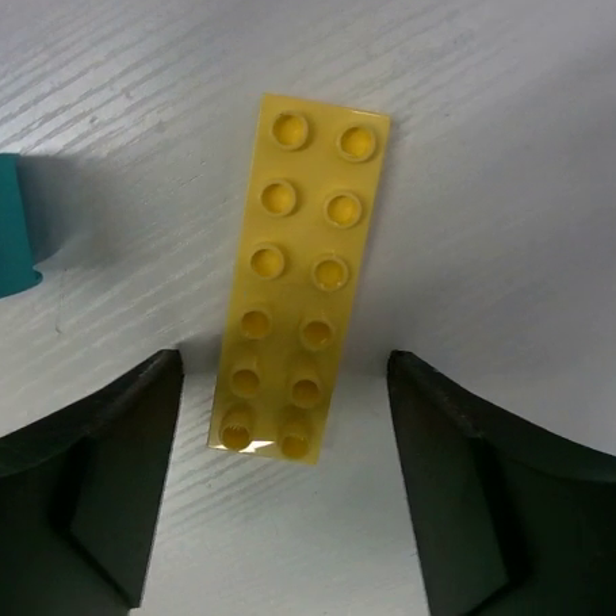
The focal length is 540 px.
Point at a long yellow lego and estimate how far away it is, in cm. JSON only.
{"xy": [318, 152], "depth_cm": 12.8}
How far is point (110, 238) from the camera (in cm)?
14.2
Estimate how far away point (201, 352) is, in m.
0.15
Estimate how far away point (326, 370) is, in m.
0.14
